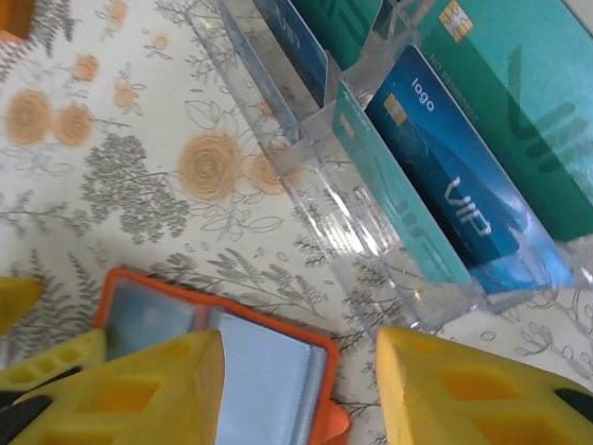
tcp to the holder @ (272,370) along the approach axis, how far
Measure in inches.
I'd say 3.5 in.
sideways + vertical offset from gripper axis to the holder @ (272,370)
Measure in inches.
Move the gripper 0.5 in left and 4.3 in down.
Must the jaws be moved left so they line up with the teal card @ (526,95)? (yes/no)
No
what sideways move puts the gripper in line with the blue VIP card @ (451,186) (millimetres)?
That's 53 mm right.
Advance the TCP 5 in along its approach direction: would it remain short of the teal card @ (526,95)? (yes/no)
No
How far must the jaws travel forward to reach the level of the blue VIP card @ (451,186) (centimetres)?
Still 6.0 cm.
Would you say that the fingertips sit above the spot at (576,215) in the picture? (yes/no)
No.
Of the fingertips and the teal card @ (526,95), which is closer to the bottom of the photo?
The fingertips are nearer the bottom of the photo than the teal card @ (526,95).
